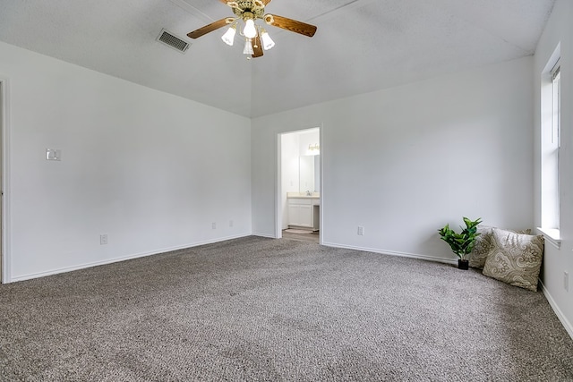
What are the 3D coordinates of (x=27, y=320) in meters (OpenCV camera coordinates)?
(-1.82, 0.91, 1.88)

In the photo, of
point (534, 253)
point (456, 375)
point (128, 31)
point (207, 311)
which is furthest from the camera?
point (128, 31)

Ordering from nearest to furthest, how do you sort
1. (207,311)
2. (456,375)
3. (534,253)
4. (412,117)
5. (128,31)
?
1. (456,375)
2. (207,311)
3. (534,253)
4. (128,31)
5. (412,117)

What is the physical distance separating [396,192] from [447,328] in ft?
7.19

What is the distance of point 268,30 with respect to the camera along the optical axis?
3.16m

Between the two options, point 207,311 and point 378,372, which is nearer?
point 378,372

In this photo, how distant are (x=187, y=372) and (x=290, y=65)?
144 inches

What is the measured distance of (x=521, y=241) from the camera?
253 centimetres

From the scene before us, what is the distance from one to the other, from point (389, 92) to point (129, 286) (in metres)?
3.94

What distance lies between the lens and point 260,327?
1777 mm

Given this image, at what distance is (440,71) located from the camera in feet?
10.9

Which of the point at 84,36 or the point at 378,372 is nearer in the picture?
the point at 378,372

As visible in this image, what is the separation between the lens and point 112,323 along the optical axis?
184 centimetres

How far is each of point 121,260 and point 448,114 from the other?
4570 millimetres

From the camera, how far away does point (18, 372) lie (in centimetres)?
134

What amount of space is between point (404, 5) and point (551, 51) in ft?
4.26

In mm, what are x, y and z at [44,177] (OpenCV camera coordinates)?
(-2601, -144, 2869)

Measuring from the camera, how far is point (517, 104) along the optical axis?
296cm

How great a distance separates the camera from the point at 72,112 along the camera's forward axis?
121 inches

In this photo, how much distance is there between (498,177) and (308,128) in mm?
2713

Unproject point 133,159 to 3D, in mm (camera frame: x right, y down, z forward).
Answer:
(-2068, -424, 3619)

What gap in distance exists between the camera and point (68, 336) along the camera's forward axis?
5.47 ft

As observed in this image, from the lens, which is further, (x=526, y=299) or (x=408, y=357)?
(x=526, y=299)
